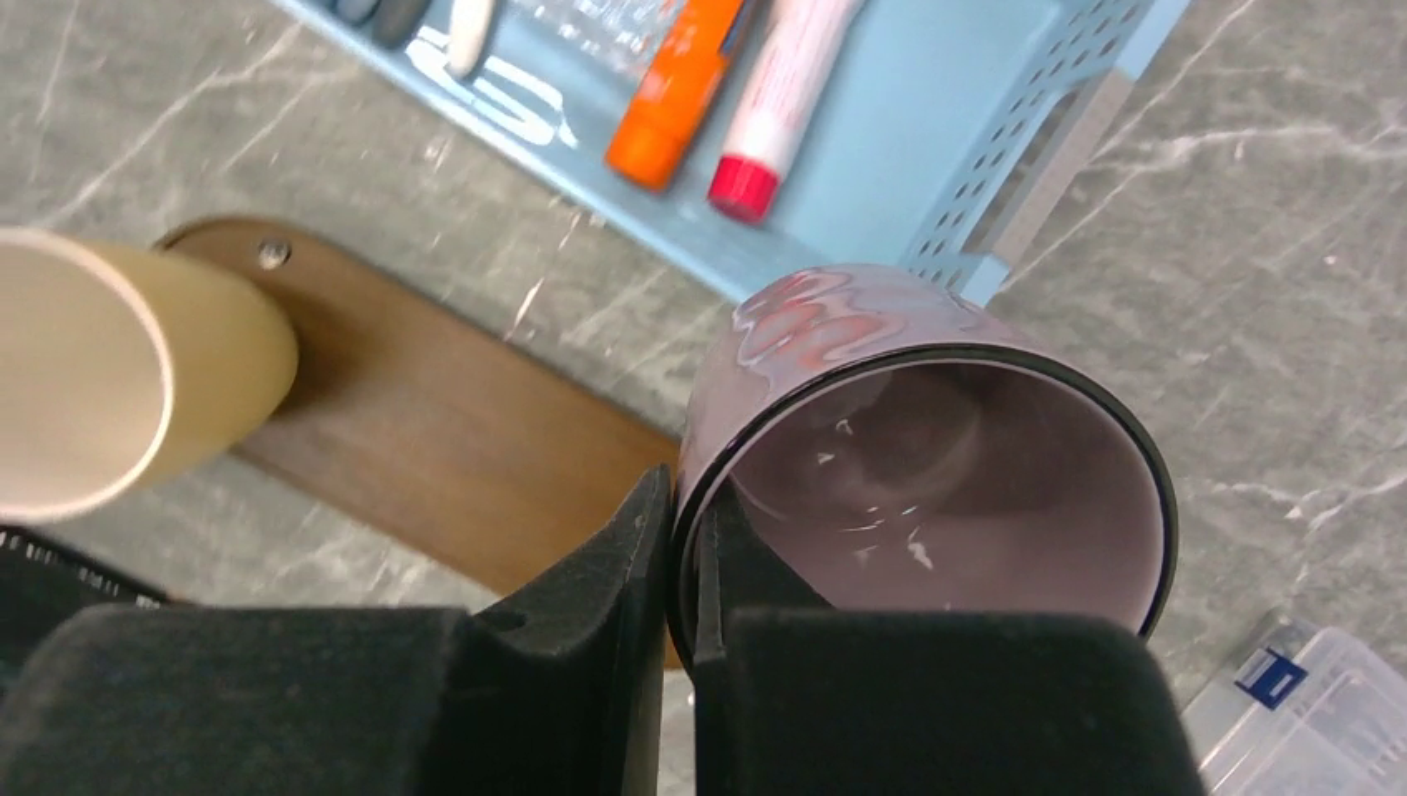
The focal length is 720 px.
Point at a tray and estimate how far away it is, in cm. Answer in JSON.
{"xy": [921, 191], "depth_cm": 33.9}
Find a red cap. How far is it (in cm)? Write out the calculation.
Pixel: (745, 181)
Opposite edges: (715, 176), (771, 201)
Size in the image = √((771 − 715)² + (201 − 176)²) = 61 px
Physical size ≈ 2.6 cm
Depth = focal length × physical size ÷ size in the image = 720 × 2.6 ÷ 61 = 30.7 cm
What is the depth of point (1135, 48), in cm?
25.4
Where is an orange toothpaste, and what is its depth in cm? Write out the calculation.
Pixel: (671, 100)
Opposite edges: (649, 68), (710, 99)
Size in the image = √((710 − 649)² + (99 − 68)²) = 68 px
Physical size ≈ 2.7 cm
Depth = focal length × physical size ÷ size in the image = 720 × 2.7 ÷ 68 = 28.6 cm
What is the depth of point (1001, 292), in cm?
35.2
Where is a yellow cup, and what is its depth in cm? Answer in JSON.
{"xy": [105, 357], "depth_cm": 26.3}
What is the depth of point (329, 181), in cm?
31.7
